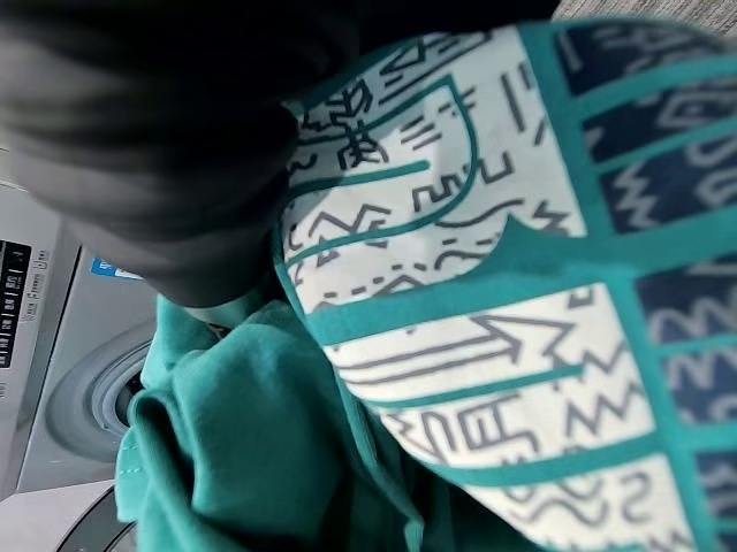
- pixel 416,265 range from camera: 2.5 inches
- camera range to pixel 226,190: 2.6 inches
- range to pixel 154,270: 3.0 inches
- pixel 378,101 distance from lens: 2.7 inches
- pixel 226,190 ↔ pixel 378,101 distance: 1.3 inches
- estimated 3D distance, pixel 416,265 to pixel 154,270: 2.1 inches
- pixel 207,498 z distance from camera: 2.7 inches
